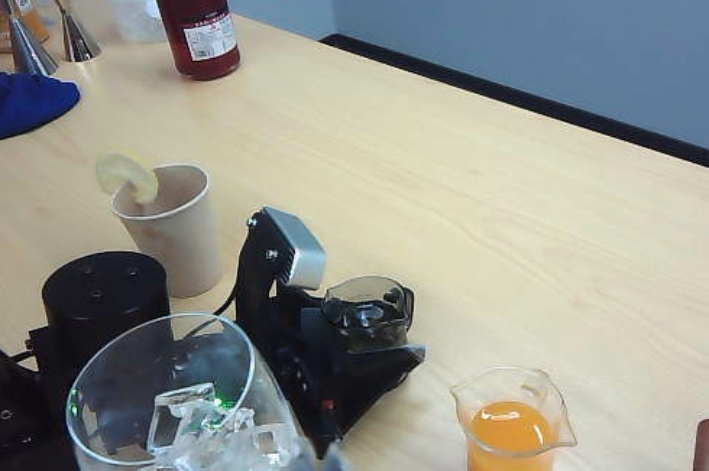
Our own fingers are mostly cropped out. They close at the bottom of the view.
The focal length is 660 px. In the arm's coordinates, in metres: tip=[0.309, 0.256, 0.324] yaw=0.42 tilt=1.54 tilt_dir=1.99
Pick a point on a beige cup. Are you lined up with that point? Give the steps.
Beige cup: pixel (172, 228)
Going straight down, the gripper lands: below the picture
Error right in the picture ≈ -0.172 m
Error up in the picture ≈ 0.350 m
Picture right, in the arm's axes = (cos(yaw), sin(yaw)) = (cos(0.42), sin(0.42)) = (0.913, 0.408)
Picture up, in the arm's axes = (-sin(yaw), cos(yaw)) = (-0.408, 0.913)
Move = error right × picture right + error up × picture up = -0.172 × (0.913, 0.408) + 0.350 × (-0.408, 0.913) = (-0.300, 0.249) m
New position = tip + move = (0.309, 0.256) + (-0.300, 0.249) = (0.009, 0.505) m
Distance to move = √((-0.300)² + 0.249²) = 0.390 m
Lined up (within 0.02 m)? 0.390 ≥ 0.02, so no
